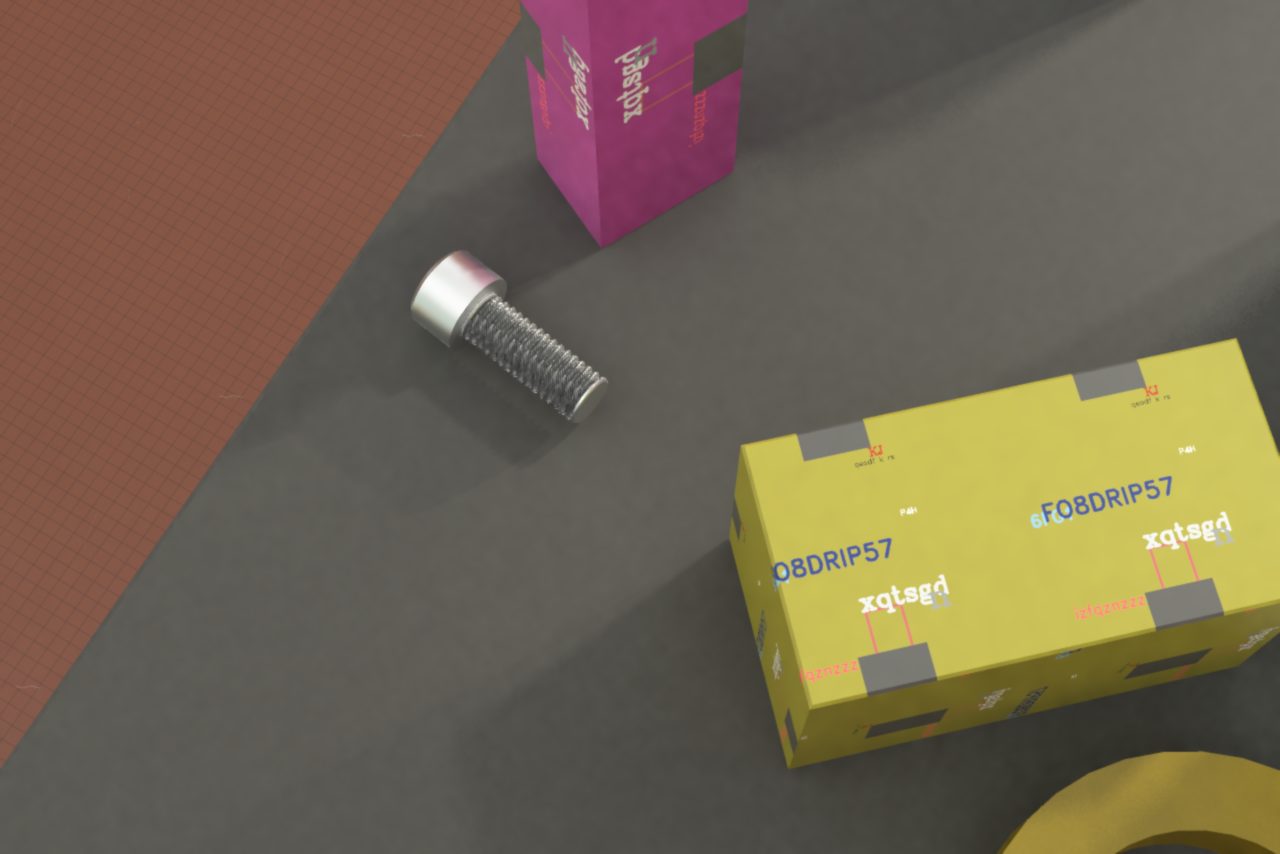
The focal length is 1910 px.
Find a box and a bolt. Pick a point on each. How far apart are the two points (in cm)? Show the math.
Box: pixel (1010, 551), depth ≈ 45.2 cm
Bolt: pixel (502, 333), depth ≈ 53.5 cm
Difference in the image plane ≈ 13.8 cm
Depth difference = 53.5 - 45.2 = 8.3 cm
Straight-line distance = sqrt(difference in the image plane^2 + depth difference^2) = sqrt(13.8^2 + 8.3^2) = 16.1 cm
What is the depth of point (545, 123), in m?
0.54
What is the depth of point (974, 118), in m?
0.58
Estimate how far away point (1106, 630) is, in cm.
44.5
